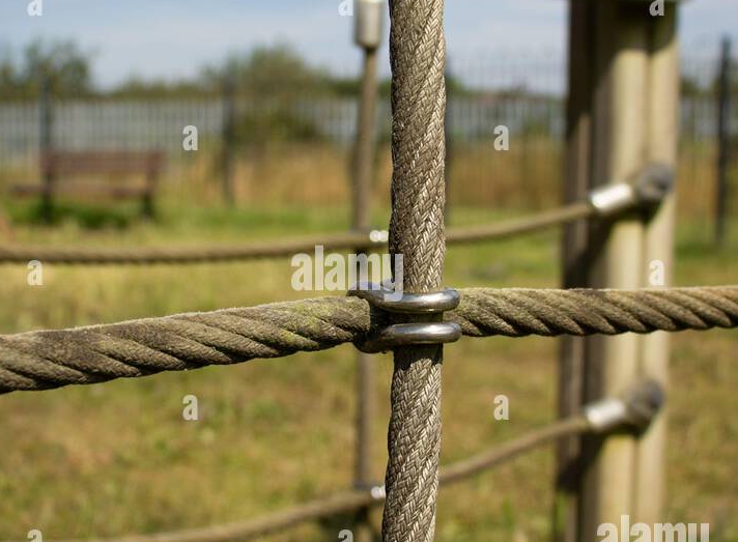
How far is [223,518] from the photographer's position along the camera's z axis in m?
3.23

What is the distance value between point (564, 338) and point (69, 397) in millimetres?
2629

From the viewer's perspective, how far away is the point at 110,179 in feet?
45.2

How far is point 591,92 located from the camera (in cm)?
239

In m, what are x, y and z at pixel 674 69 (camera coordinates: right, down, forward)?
(0.65, -0.43, 2.34)

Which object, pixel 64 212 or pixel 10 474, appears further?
pixel 64 212

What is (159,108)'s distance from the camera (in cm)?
1712

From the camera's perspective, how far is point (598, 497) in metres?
2.35

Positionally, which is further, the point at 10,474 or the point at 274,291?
the point at 274,291

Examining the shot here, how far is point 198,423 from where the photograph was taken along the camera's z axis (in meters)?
4.19

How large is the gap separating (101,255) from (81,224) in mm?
10601

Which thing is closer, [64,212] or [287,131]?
[64,212]

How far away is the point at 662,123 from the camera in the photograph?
2343 mm

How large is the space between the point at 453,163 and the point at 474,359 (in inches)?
336

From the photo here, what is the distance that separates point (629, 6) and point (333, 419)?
2411 mm

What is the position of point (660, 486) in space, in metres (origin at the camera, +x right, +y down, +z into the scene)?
(0.65, 0.48, 2.40)

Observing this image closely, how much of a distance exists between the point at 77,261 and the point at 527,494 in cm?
197

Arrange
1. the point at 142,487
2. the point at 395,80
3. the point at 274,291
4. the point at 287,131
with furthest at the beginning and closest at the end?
the point at 287,131 > the point at 274,291 > the point at 142,487 > the point at 395,80

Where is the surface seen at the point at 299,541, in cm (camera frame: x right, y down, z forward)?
(-21, 80, 316)

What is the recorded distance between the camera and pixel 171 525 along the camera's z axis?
3.13 meters

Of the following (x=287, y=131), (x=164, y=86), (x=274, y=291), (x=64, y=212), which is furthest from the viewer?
(x=164, y=86)

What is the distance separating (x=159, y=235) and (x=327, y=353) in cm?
538

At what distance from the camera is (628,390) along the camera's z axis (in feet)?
7.70
